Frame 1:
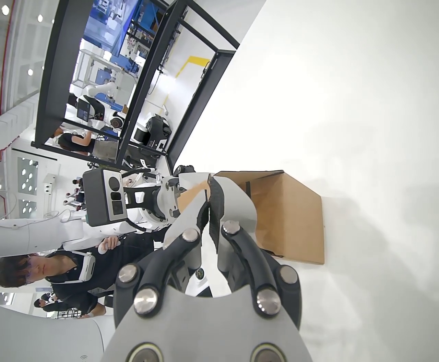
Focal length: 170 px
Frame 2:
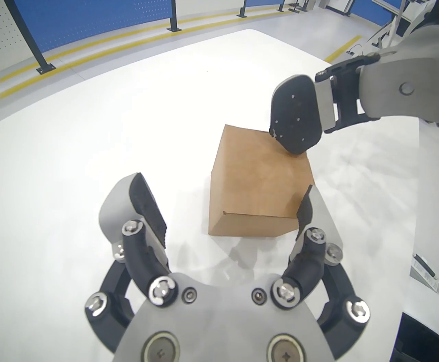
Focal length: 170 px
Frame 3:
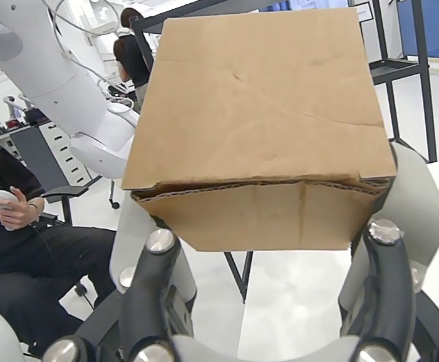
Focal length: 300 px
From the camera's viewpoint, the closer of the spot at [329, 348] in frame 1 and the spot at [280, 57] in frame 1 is the spot at [329, 348] in frame 1.
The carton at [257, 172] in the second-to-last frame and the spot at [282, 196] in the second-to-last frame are 0.028 metres apart.
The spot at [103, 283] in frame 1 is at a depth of 0.917 metres.
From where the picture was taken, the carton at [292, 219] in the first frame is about 0.157 metres away.
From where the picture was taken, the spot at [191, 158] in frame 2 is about 0.233 metres away.
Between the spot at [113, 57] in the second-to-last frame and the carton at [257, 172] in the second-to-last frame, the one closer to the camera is the carton at [257, 172] in the second-to-last frame.
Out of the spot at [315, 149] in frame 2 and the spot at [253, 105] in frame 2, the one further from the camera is the spot at [253, 105] in frame 2.
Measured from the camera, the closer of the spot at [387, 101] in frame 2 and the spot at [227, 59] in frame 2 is the spot at [387, 101] in frame 2.
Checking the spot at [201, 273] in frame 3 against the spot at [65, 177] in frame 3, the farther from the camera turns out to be the spot at [65, 177] in frame 3.
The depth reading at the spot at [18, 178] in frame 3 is 1.007 metres.
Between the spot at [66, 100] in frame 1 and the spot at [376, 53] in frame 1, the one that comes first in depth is the spot at [376, 53] in frame 1.
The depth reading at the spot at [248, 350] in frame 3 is 0.362 metres.
